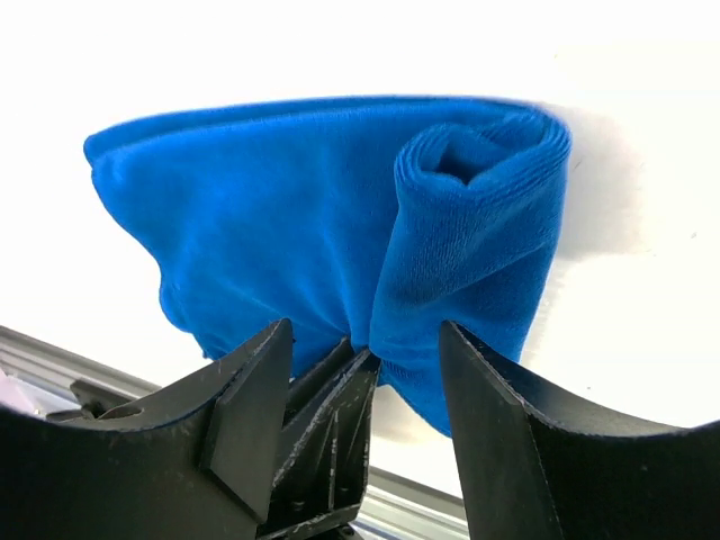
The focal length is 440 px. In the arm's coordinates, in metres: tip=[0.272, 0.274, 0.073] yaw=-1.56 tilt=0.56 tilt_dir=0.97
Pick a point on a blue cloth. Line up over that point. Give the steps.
Blue cloth: at (374, 219)
Spot straight below the gripper: (395, 292)
Error right in the image ≈ -0.018 m
Error up in the image ≈ 0.020 m
Image right, in the arm's axes = (cos(yaw), sin(yaw)) = (cos(-1.56), sin(-1.56)) = (0.011, -1.000)
Image up, in the arm's axes = (-sin(yaw), cos(yaw)) = (1.000, 0.011)
Move = error right · image right + error up · image up = -0.018 · (0.011, -1.000) + 0.020 · (1.000, 0.011) = (0.020, 0.018) m
Target = tip + move = (0.272, 0.274) + (0.020, 0.018) = (0.292, 0.292) m
Length of the move = √(0.020² + 0.018²) = 0.027 m
Already lined up (within 0.02 m)? 0.027 ≥ 0.02, so no
